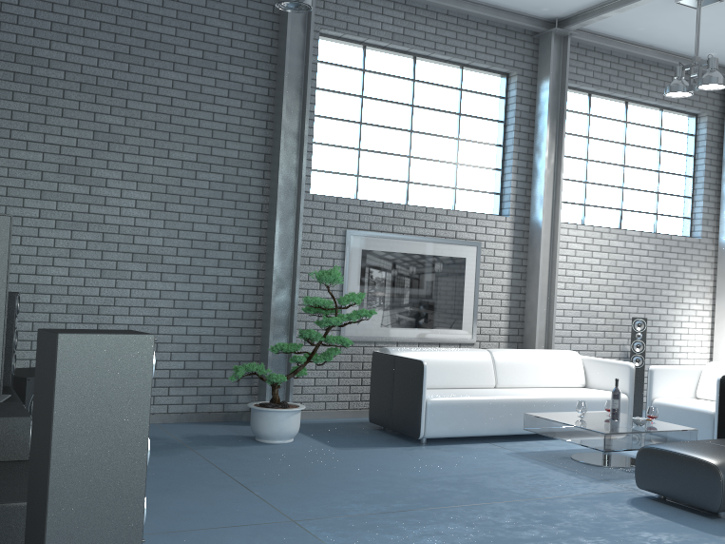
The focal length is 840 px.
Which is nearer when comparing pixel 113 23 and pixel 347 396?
pixel 113 23

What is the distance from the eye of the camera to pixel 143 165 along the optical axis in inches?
271

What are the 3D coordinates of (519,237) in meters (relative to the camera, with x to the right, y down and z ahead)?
(1.61, -0.36, 8.59)

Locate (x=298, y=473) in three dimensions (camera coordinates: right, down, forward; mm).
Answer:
(-402, 1275, 5359)

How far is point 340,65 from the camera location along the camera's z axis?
7868mm

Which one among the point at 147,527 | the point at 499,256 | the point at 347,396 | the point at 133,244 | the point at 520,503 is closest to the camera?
the point at 147,527

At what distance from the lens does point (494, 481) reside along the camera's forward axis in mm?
5371

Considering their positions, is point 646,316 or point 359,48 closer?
point 359,48

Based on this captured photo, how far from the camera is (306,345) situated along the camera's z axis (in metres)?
7.54

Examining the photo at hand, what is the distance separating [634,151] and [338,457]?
220 inches

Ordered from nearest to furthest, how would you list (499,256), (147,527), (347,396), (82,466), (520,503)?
(82,466) → (147,527) → (520,503) → (347,396) → (499,256)

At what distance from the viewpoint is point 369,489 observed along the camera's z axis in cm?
502

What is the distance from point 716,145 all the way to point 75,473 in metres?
9.46

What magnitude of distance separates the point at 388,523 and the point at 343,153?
4.34m

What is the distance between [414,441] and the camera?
21.9ft

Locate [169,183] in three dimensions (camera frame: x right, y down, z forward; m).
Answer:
(-1.58, -0.73, 6.99)

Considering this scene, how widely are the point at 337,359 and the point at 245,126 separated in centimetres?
222

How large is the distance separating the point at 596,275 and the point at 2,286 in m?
6.83

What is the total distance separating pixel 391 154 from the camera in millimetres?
8120

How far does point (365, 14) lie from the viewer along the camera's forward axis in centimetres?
778

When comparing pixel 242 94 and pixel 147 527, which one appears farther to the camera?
pixel 242 94

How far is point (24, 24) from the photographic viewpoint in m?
6.49

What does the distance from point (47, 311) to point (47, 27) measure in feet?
7.13
